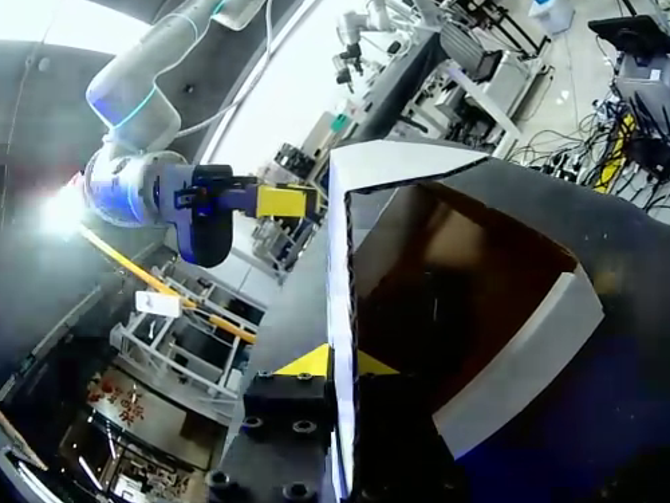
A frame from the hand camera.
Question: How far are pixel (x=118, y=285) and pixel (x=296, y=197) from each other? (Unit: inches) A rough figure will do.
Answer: That's roughly 199 inches.

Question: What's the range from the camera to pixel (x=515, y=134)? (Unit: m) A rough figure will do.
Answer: Somewhere near 1.27 meters.

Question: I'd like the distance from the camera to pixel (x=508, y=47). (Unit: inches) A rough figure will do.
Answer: The camera is 53 inches from pixel (x=508, y=47).

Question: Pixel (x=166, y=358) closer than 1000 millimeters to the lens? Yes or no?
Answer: No.

